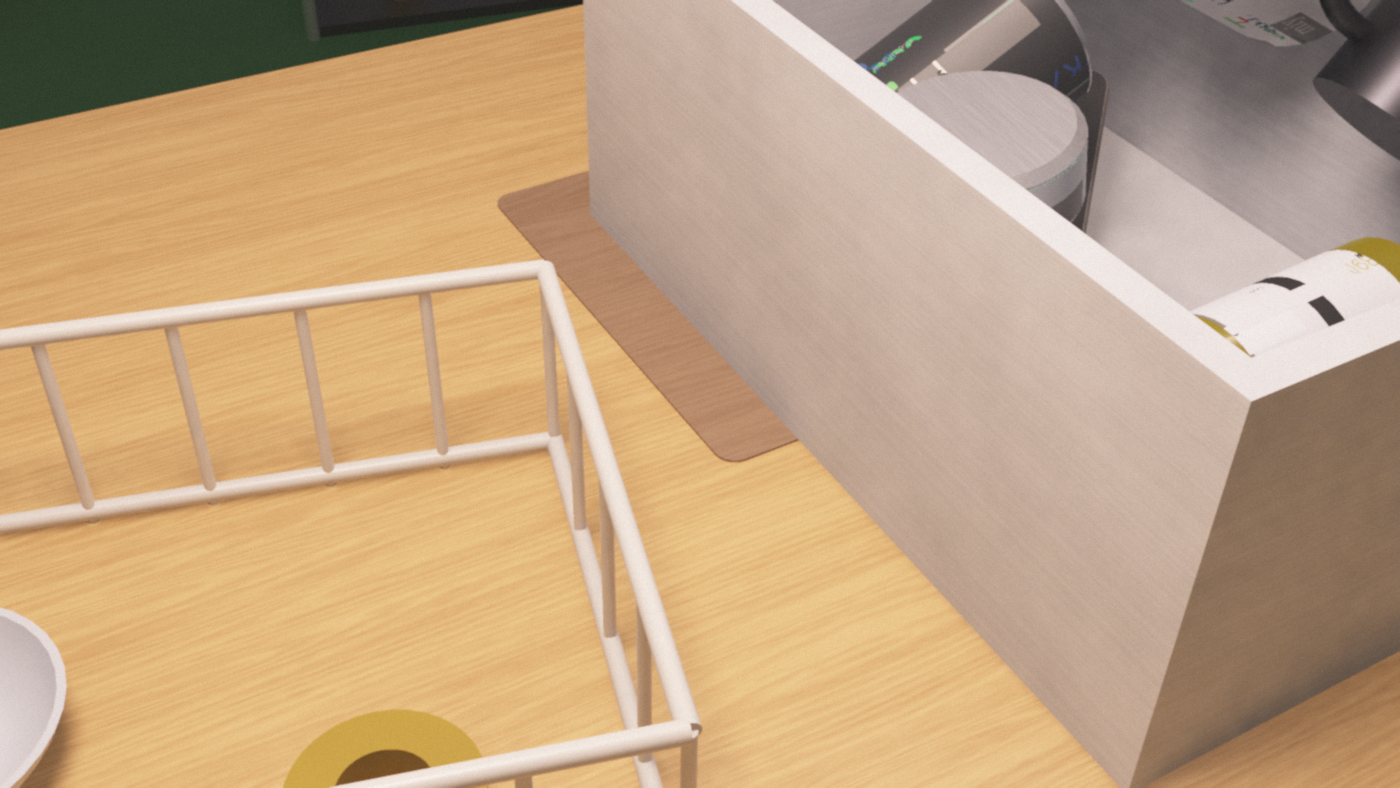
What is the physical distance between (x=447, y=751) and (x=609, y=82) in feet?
1.097

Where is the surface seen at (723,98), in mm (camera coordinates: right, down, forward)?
(9, -117, 617)

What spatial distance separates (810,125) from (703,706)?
8.33 inches

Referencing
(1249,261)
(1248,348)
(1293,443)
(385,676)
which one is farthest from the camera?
(1249,261)

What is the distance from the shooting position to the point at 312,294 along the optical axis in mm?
568

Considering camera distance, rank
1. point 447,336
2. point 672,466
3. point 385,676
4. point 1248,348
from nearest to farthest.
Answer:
1. point 1248,348
2. point 385,676
3. point 672,466
4. point 447,336

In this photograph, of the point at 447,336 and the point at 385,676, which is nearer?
the point at 385,676

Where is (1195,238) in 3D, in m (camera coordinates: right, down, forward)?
(0.245, -0.077, 0.769)

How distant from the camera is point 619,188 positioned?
29.09 inches

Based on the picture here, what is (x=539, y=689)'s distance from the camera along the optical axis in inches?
21.55

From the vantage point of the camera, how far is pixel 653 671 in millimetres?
555

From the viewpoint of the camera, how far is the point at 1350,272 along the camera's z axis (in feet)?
1.772

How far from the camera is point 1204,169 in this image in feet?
2.614

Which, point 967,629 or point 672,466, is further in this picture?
point 672,466

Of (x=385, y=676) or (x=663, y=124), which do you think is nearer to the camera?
(x=385, y=676)

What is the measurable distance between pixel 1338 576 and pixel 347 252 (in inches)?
18.60

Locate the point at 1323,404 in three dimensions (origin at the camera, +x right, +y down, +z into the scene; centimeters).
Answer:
(17.2, 0.3, 42.9)

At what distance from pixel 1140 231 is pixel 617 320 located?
0.268 m

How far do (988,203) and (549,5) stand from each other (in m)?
1.959

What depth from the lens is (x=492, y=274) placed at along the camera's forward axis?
58.1 cm

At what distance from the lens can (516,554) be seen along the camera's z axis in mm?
599

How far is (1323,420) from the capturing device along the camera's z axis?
1.424 ft

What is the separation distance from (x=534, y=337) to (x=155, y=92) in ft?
5.306
